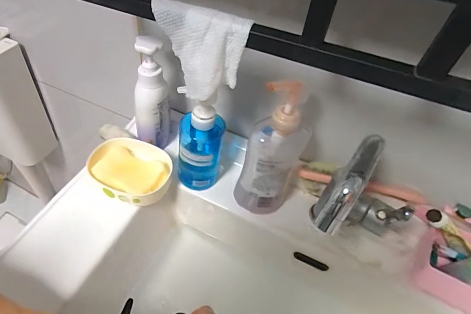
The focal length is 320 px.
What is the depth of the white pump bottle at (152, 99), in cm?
53.6
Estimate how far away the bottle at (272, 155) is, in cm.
45.4
